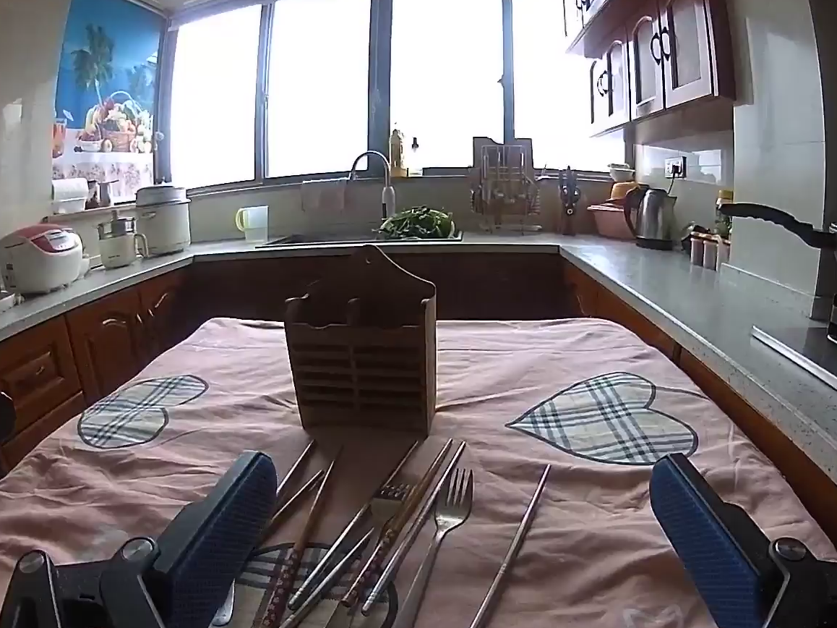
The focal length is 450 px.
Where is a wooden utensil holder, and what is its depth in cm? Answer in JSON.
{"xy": [362, 333], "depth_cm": 41.5}
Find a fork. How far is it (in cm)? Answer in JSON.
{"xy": [454, 506], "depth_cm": 33.2}
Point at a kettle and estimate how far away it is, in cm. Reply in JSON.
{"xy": [647, 205], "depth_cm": 149.3}
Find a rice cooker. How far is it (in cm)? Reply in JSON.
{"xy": [161, 205], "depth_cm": 150.3}
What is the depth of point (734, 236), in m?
0.917
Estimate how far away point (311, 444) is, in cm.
41.2
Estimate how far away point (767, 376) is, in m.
0.418
